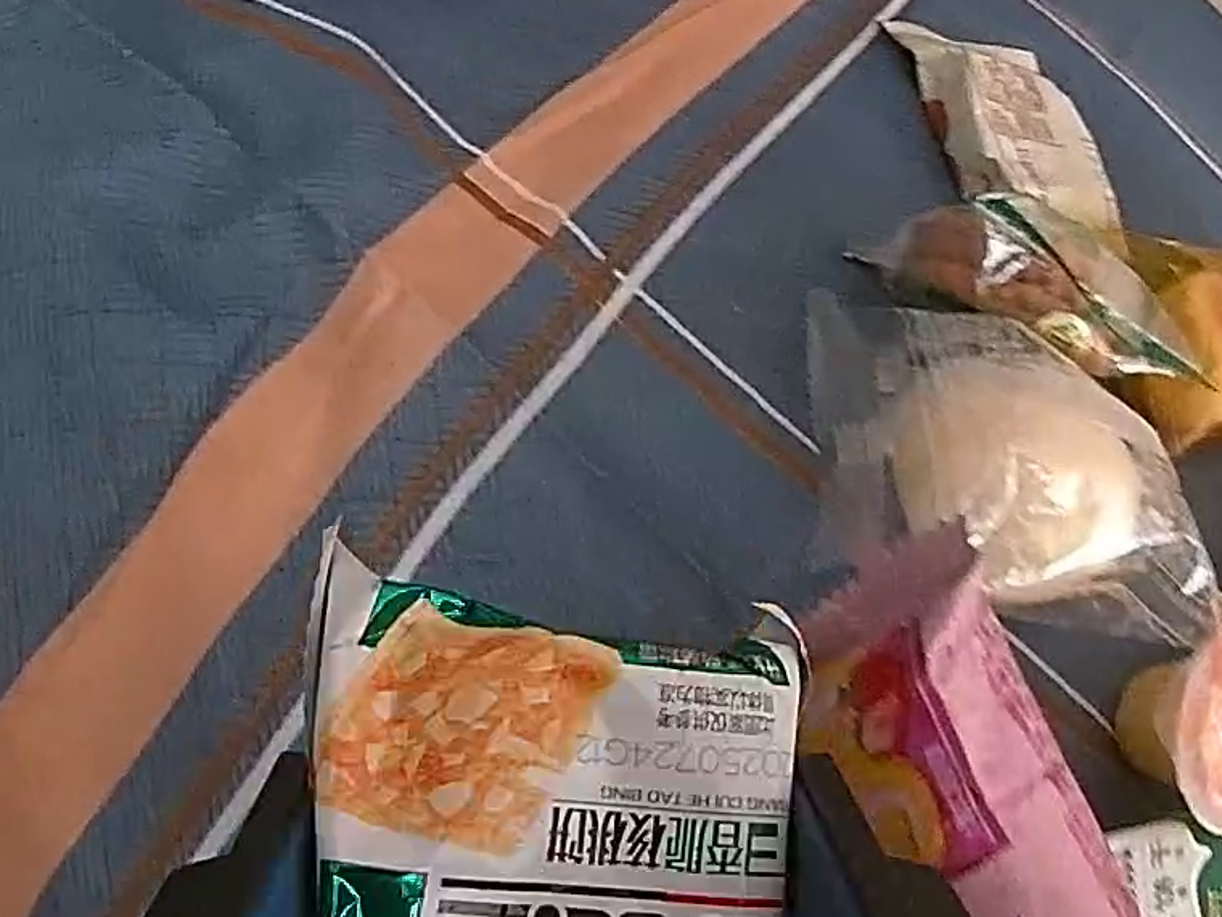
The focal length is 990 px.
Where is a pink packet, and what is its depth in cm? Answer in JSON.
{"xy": [931, 721], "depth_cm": 13.5}
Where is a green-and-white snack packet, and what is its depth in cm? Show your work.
Pixel: (547, 814)
Opposite edges: (314, 785), (784, 832)
Size in the image = √((784 − 314)² + (832 − 785)²) = 472 px
Real size ≈ 5.3 cm
Depth = focal length × real size ÷ size in the image = 990 × 5.3 ÷ 472 = 11.1 cm
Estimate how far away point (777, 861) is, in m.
0.10
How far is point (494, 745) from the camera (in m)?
0.11
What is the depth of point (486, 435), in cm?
18.6
